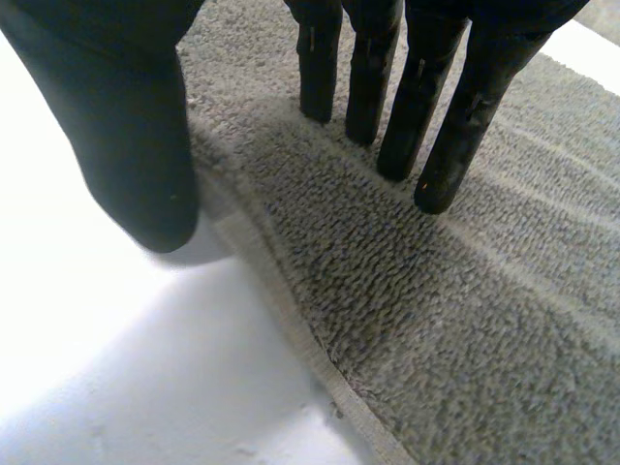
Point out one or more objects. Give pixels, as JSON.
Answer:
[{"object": "flat woven hem", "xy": [291, 320]}]

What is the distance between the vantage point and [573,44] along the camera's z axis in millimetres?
534

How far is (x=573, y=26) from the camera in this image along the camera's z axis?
1.909 ft

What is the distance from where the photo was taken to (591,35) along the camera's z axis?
0.571 m
